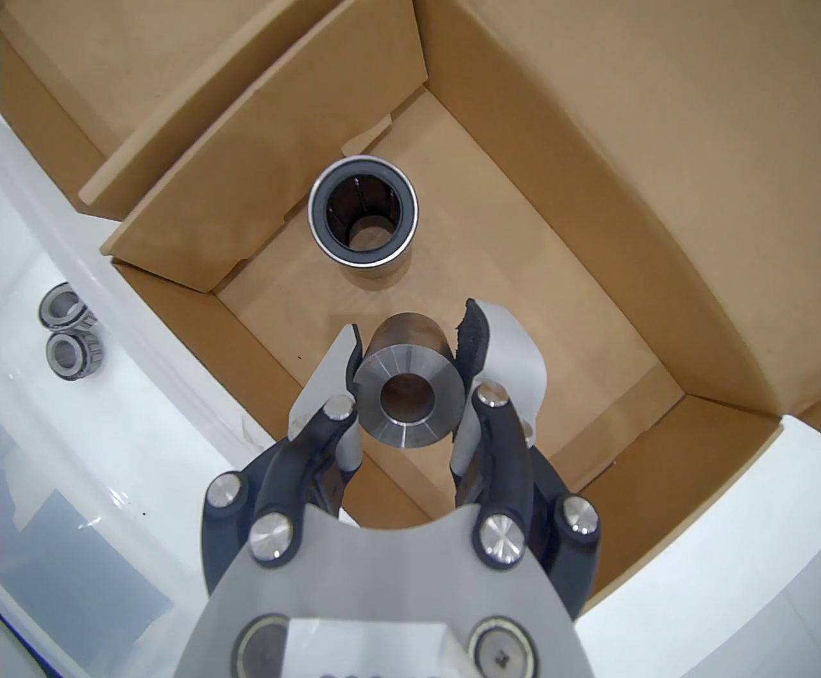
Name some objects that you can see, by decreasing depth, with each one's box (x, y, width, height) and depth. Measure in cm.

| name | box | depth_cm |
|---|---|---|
| small metal roller bearing | [46, 330, 57, 51] | 21.4 |
| brown cardboard box | [105, 0, 716, 595] | 13.0 |

